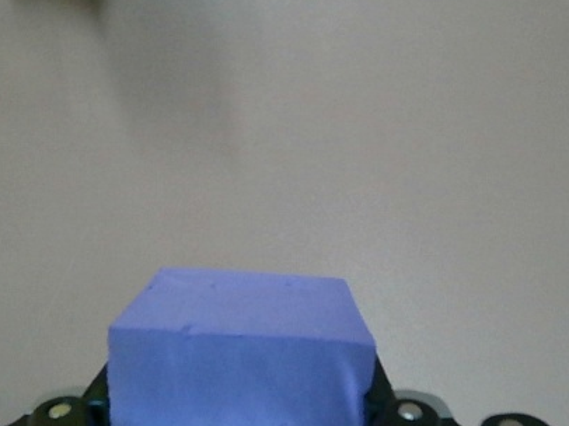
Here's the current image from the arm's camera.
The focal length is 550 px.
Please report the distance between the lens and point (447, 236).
The camera is 389 millimetres from point (447, 236).
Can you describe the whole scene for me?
A blue-purple block with a matte surface is at the bottom of the view, with black gripper parts and round metal fasteners on either side of it. Behind it is a plain grey-beige surface, with a soft shadow near the upper left.
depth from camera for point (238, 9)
353 millimetres or so.
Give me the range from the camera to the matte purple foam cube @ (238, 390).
I'd estimate 121 millimetres.
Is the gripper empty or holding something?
Holding something
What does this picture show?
A blue-purple block sits between the dark jaws of a gripper, in front of a plain greyish surface.
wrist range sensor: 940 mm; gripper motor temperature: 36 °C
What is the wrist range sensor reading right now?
The wrist range sensor reads 940 mm.
